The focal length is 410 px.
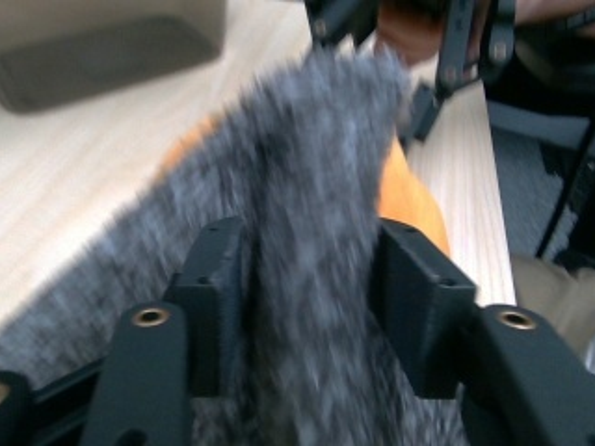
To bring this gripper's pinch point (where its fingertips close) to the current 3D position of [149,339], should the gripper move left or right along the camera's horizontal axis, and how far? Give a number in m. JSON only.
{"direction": "left", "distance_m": 0.024}

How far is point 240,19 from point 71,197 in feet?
0.950

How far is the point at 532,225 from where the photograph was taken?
1203 millimetres

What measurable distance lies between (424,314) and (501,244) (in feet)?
0.683

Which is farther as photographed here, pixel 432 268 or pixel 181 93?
pixel 181 93

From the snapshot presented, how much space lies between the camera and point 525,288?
1.165 feet

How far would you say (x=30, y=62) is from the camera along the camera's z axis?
0.271 m

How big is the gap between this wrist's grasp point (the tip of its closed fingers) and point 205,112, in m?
0.238

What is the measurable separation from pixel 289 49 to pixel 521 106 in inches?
42.67

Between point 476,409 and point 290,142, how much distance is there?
7.6cm

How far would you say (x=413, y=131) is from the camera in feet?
0.600

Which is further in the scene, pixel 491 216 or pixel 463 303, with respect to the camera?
pixel 491 216

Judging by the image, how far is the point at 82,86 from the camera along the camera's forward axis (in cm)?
30.7

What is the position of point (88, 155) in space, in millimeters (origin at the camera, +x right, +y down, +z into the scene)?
(-147, -48, 275)

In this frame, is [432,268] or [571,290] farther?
[571,290]

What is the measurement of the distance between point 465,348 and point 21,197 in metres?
0.269

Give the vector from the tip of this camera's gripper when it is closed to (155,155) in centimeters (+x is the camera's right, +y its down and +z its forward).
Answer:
(-10.3, -5.6, 16.7)

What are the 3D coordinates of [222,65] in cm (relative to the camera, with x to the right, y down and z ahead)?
(-7.0, -14.5, 36.8)

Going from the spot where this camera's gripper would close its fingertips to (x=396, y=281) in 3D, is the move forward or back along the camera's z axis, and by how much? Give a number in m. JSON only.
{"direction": "back", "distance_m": 0.027}

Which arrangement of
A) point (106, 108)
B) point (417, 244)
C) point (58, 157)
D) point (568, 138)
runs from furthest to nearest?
point (568, 138)
point (106, 108)
point (58, 157)
point (417, 244)

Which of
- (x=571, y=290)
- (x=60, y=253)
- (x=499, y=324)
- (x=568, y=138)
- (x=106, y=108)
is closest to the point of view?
(x=499, y=324)

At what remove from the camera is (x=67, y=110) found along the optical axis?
1.005 ft

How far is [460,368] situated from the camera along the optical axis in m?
0.074

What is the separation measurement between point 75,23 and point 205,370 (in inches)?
11.58

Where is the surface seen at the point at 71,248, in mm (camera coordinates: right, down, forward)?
(-129, 14, 223)

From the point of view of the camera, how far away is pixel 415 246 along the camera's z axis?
0.288ft

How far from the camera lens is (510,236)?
1.165m
